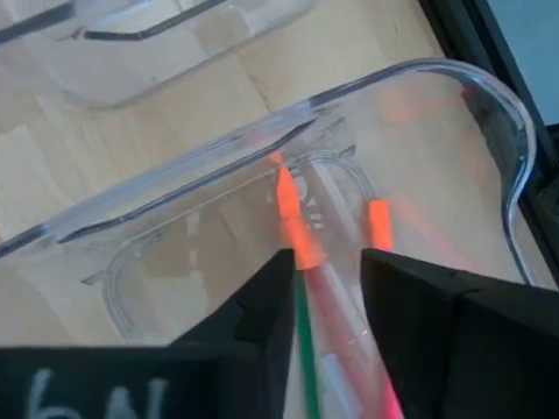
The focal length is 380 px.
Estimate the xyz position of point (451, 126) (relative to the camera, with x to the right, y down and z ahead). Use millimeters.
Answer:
(97, -47, 208)

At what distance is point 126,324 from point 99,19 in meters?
0.150

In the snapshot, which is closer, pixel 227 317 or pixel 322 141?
pixel 227 317

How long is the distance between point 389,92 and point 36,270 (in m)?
0.201

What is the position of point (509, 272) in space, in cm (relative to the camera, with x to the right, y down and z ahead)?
(13.6, 3.7, 21.7)

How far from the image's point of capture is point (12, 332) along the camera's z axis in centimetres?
18.3

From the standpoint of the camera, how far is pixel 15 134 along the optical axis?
17.9cm

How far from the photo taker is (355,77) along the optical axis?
20.0cm

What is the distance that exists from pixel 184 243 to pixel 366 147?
10.8cm

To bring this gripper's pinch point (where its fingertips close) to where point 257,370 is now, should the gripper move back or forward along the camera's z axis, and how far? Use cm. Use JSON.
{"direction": "back", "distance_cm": 5.4}

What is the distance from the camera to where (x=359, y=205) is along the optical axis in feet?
0.665

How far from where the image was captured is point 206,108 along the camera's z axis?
0.625ft

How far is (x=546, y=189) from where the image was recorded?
0.197 m

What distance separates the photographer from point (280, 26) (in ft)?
0.634

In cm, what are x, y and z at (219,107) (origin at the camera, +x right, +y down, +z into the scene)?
(-3.0, -5.2, 19.1)

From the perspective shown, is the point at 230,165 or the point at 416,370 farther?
the point at 230,165

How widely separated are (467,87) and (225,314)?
0.201 metres

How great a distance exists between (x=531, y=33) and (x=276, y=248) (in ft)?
0.619

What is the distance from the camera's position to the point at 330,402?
204 mm

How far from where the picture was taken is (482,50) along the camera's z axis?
0.647ft

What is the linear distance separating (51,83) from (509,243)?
0.258 m

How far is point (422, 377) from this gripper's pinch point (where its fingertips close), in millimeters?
44

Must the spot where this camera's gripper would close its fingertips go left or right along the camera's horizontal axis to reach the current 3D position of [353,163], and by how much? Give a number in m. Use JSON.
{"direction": "right", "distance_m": 0.026}

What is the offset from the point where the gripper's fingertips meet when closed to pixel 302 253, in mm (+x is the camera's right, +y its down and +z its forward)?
(-2, 5, 90)

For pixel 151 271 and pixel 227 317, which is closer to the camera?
pixel 227 317
